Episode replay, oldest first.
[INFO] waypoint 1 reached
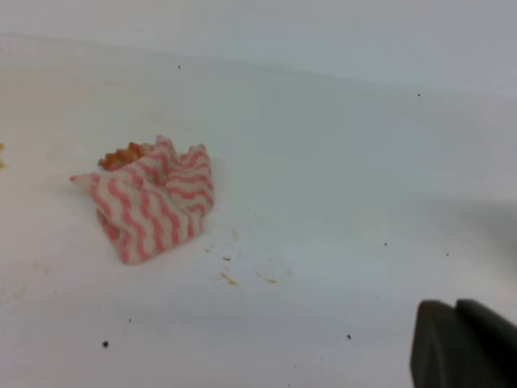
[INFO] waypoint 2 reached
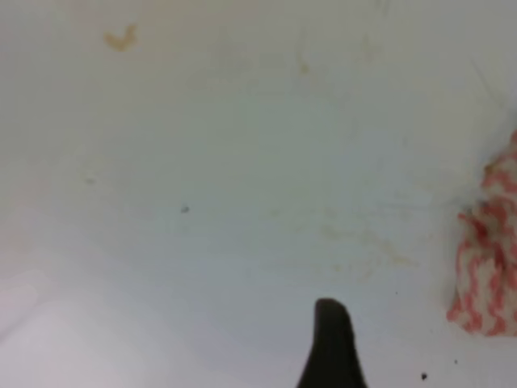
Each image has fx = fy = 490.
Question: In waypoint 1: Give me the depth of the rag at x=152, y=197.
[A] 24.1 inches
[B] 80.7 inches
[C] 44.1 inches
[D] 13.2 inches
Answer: [D]

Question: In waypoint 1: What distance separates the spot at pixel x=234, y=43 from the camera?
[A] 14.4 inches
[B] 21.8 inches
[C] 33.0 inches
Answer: [B]

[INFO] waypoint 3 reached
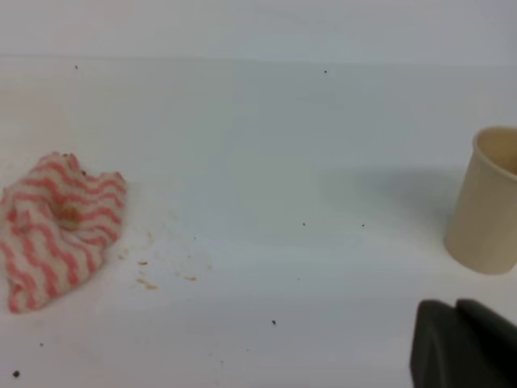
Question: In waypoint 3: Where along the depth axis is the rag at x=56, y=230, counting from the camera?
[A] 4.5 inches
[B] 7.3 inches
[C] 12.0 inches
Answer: [C]

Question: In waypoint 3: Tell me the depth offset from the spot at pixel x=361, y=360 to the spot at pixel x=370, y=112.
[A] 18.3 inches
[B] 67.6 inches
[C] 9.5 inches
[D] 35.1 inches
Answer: [C]

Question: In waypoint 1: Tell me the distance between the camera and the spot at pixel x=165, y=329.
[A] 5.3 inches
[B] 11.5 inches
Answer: [B]

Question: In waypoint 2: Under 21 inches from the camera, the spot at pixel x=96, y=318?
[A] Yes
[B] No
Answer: [A]

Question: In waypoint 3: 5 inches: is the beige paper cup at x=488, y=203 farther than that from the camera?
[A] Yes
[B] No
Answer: [A]

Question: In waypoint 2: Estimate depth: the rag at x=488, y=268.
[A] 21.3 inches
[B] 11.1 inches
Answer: [B]

